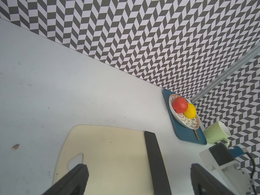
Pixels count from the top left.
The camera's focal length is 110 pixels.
Is the distance from the camera to the board at [110, 160] smaller than the distance from the camera to pixel [203, 121]? (yes/no) Answer: yes
Is the distance from the camera to pixel [146, 143] smaller than the distance from the camera to pixel [91, 171]? (yes/no) Answer: no
Is the distance from the camera to pixel [55, 7] smaller than the distance from the camera to pixel [178, 41]? (yes/no) Answer: yes
